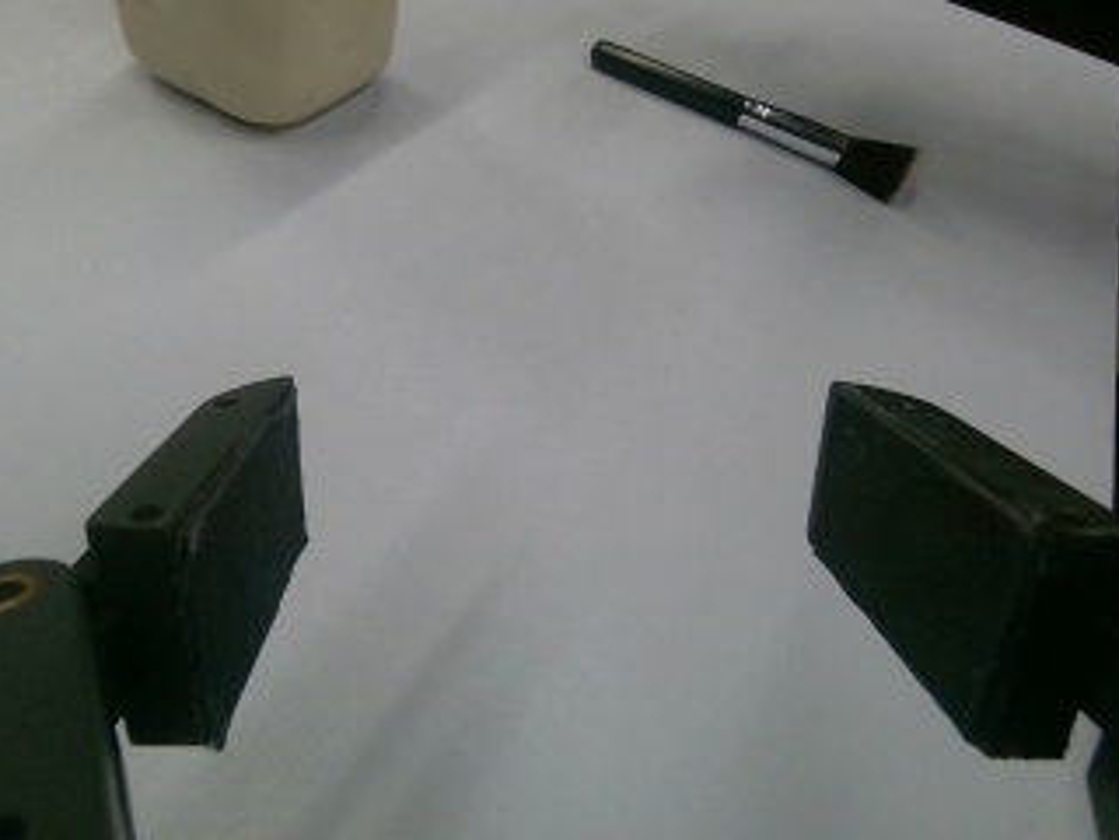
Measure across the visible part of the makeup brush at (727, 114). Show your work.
Real size ≈ 13.9 cm
Endpoints: (597, 68), (907, 178)
Apparent size = √((907 - 597)² + (178 - 68)²) = 329 px
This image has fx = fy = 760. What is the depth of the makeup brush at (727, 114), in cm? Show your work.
Depth = focal length × real size / apparent size = 760 × 13.9 / 329 = 32.1 cm
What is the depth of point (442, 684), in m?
0.16
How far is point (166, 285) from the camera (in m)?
0.22
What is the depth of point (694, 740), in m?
0.16
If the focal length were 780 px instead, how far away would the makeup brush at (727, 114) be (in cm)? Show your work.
Depth = focal length × real size / apparent size = 780 × 13.9 / 329 = 33.0 cm
